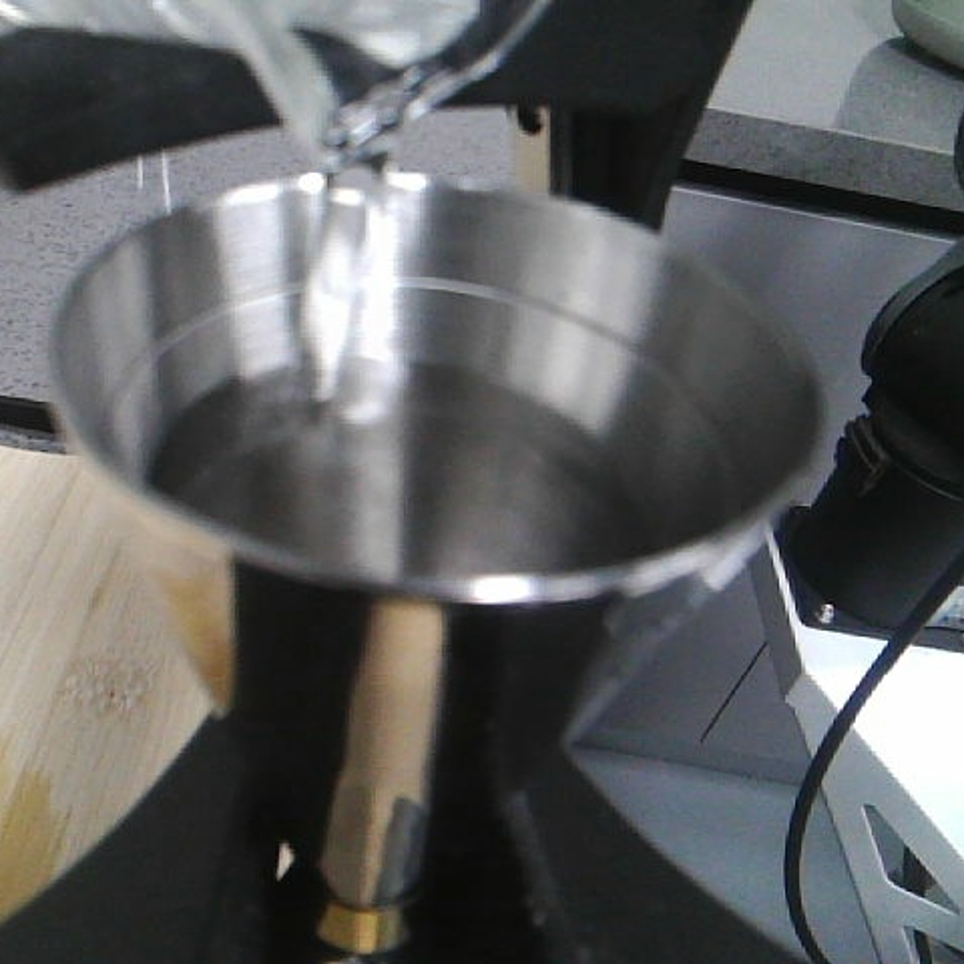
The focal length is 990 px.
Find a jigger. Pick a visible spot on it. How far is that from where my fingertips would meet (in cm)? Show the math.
Where the fingertips would meet: pixel (369, 723), depth ~ 11.6 cm
Jigger: pixel (597, 406), depth ~ 10.4 cm
Ahead = object depth - fingertip depth = 10.4 - 11.6 = -1.2 cm
Right of the fingertips ~ 2.4 cm
Down from the fingertips ~ -3.7 cm
Distance = sqrt(ahead**2 + right**2 + down**2) = sqrt((-1.2)**2 + 2.4**2 + (-3.7)**2) = 4.6 cm
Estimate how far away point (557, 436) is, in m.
0.107
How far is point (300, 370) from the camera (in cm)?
10.8
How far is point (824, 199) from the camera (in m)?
0.711
